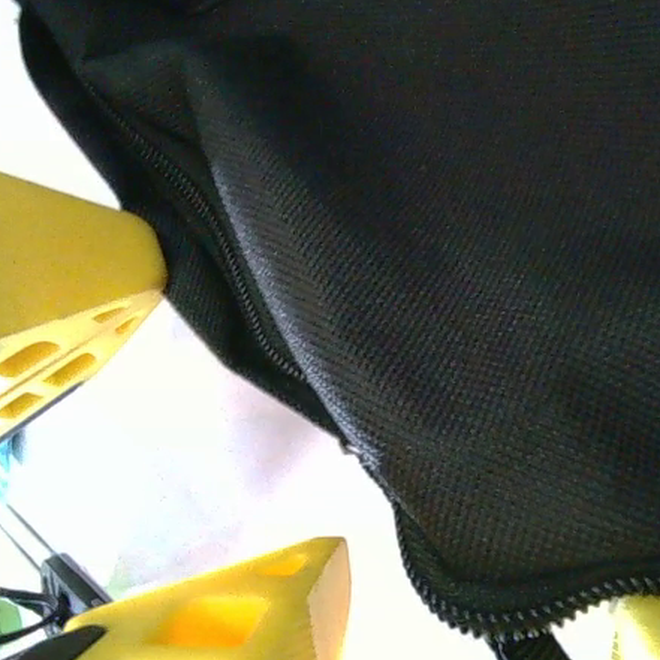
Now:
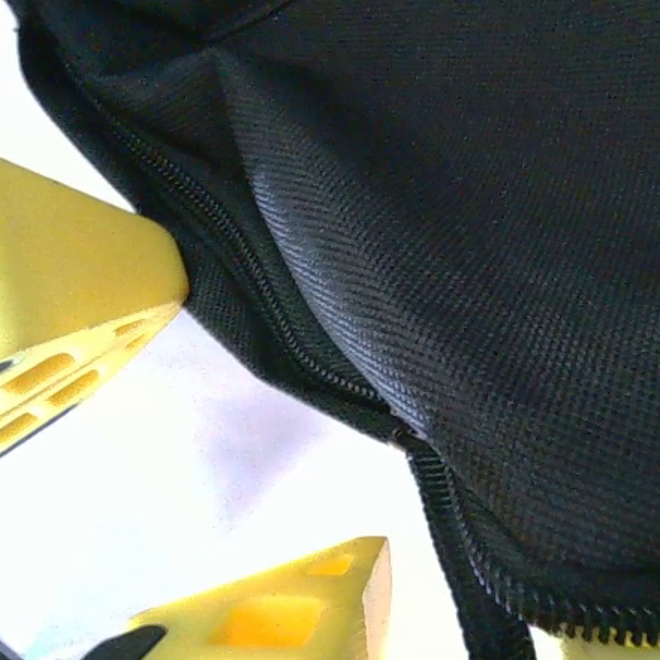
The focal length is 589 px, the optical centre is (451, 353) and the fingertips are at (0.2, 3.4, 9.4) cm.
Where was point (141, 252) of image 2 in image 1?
[116, 245]
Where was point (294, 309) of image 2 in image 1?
[259, 305]
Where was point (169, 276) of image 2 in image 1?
[146, 266]
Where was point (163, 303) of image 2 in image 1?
[140, 291]
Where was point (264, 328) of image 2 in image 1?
[238, 316]
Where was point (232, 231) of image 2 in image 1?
[211, 221]
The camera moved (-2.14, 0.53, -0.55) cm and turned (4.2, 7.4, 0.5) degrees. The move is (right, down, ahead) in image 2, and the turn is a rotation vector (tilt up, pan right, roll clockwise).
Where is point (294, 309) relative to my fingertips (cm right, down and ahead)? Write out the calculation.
In image 1: (259, 305)
Lens distortion: small
Corrected for the turn = (259, 305) rotated by (-4.2, -7.4, -0.5) degrees = (171, 349)
Parallax in x = 171 - 294 = -123 px
Pixels from centre = 171 - 451 = -280 px
Depth = (focal length * move right - pixels from centre * move ahead) / parallax = (589 * (-2.14) - (-280) * (-0.55)) / (-123) = (-1260.46 - 154) / (-123) = -1414.46 / (-123) = 11.5 cm
Right of the camera = (x - centre x) * depth / focal length = (294 - 451) * 11.5 / 589 = -3.1 cm
Down from the camera = (y - centre y) * depth / focal length = (309 - 353) * 11.5 / 589 = -0.9 cm
From the fingertips = (right, down, depth) - fingertips = (-3.1, -0.9, 11.5) - (0.2, 3.4, 9.4) = (-3.3, -4.3, 2.1) cm
Would closing now pinch that exact spot? no
